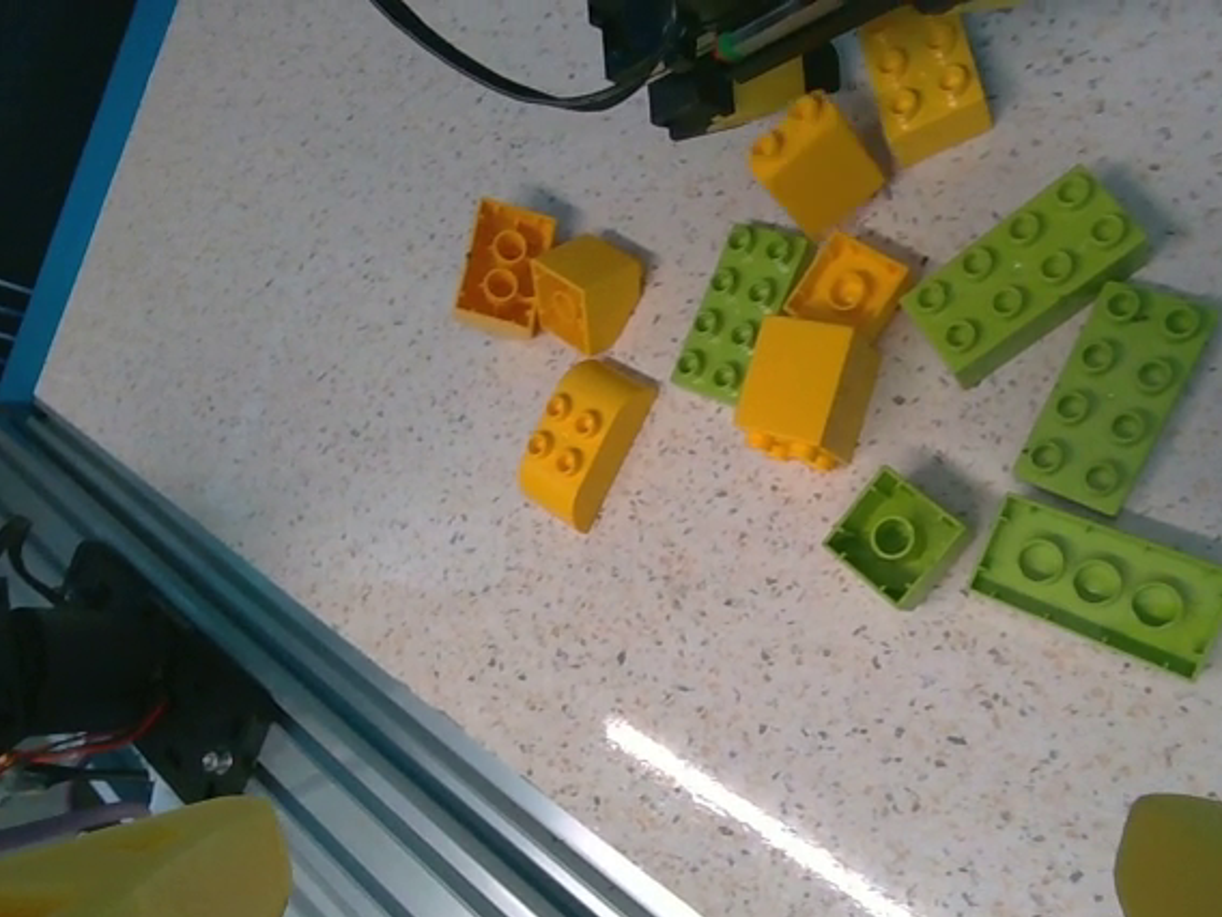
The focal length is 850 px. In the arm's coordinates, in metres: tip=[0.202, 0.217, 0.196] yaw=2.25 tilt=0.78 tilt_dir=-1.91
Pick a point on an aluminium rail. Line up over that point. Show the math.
Aluminium rail: at (427, 732)
Where the gripper would land: (981, 736)
Offset right in the image ~ -0.231 m
Offset up in the image ~ -0.003 m
Image right, in the arm's axes = (cos(yaw), sin(yaw)) = (cos(2.25), sin(2.25)) = (-0.628, 0.778)
Image up, in the arm's axes = (-sin(yaw), cos(yaw)) = (-0.778, -0.628)
Move = offset right * image right + offset up * image up = -0.231 * (-0.628, 0.778) + (-0.003) * (-0.778, -0.628) = (0.147, -0.178) m
Target = tip + move = (0.202, 0.217) + (0.147, -0.178) = (0.349, 0.039) m
Length of the move = sqrt(0.147**2 + (-0.178)**2) = 0.231 m
Lined up to begin with (within 0.02 m)? 0.231 >= 0.02, so no
